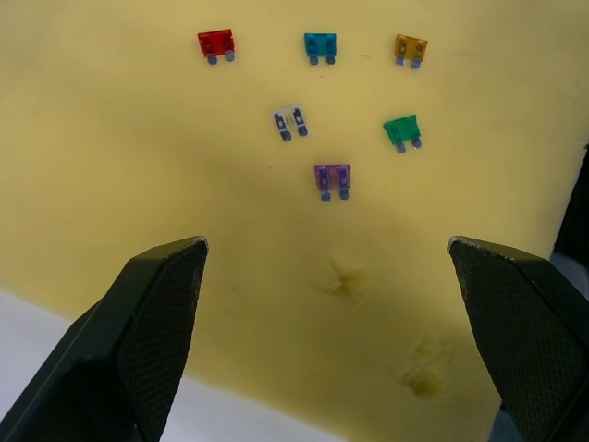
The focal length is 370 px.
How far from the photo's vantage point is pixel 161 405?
0.234 ft

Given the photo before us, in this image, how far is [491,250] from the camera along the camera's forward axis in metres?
0.085

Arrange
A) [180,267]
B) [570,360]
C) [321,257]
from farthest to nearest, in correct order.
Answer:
[321,257] > [180,267] > [570,360]

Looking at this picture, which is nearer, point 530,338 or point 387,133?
point 530,338

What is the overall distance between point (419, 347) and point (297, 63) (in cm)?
16.3

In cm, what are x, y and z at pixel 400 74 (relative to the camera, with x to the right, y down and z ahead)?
(6.2, -8.5, 21.0)

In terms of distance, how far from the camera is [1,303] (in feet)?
0.529

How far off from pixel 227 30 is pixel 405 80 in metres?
0.105

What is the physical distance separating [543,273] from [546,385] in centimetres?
2.1

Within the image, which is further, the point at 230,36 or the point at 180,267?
the point at 230,36

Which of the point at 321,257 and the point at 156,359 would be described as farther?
the point at 321,257

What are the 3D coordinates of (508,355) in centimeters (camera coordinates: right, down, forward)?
(4.6, 2.9, 7.7)

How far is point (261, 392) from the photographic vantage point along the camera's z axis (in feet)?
0.521

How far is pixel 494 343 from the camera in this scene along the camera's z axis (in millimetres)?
83

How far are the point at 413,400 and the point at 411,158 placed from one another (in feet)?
0.396

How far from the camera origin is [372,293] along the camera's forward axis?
0.574 ft

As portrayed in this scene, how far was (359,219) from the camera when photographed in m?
0.185

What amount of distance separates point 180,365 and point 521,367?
0.237 ft

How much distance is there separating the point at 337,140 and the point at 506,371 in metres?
0.142

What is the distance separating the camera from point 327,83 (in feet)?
0.666

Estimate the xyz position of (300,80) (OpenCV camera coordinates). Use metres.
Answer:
(0.003, -0.078, 0.202)

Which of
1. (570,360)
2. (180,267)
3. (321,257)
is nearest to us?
(570,360)

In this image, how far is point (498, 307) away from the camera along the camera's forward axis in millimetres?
81
